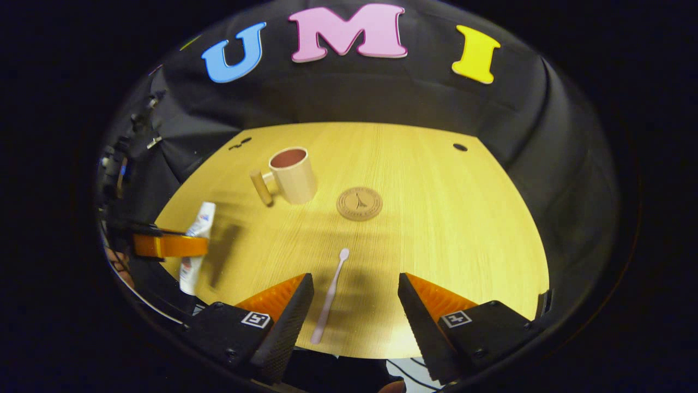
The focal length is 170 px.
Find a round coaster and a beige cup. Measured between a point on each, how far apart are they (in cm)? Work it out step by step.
Round coaster: pixel (359, 203), depth ≈ 34.0 cm
Beige cup: pixel (293, 175), depth ≈ 29.7 cm
Difference in the image plane ≈ 13.2 cm
Depth difference = 34.0 − 29.7 = 4.3 cm
Distance = √(difference in the image plane² + depth difference²) = √(13.2² + 4.3²) = 13.9 cm
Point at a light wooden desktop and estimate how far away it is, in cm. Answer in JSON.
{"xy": [436, 218], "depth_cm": 30.0}
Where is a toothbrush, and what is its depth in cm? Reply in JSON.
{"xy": [330, 295], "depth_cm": 21.7}
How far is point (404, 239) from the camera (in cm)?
27.7
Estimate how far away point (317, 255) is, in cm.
27.0
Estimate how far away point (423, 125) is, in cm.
56.5
